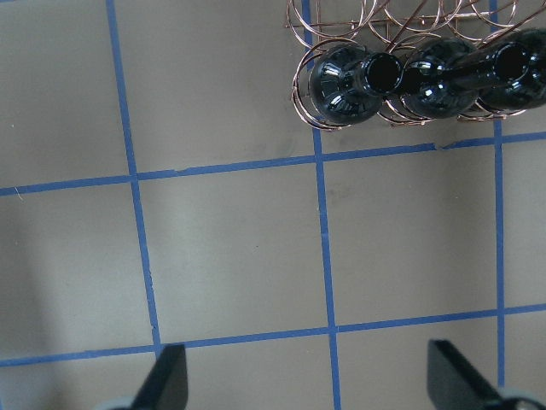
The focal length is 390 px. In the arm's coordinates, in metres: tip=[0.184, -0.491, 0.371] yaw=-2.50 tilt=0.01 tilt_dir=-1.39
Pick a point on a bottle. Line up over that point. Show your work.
Bottle: at (361, 79)
Where the gripper would land: (283, 226)
Error right in the picture ≈ 0.049 m
Error up in the picture ≈ 0.133 m
Picture right, in the arm's axes = (cos(yaw), sin(yaw)) = (cos(-2.50), sin(-2.50)) = (-0.801, -0.598)
Picture up, in the arm's axes = (-sin(yaw), cos(yaw)) = (0.598, -0.801)
Move = error right · picture right + error up · picture up = 0.049 · (-0.801, -0.598) + 0.133 · (0.598, -0.801) = (0.040, -0.136) m
Goal = tip + move = (0.184, -0.491) + (0.040, -0.136) = (0.224, -0.627) m
Distance to move = √(0.040² + (-0.136)²) = 0.142 m
Lined up before the move (within 0.02 m)? 0.142 ≥ 0.02, so no
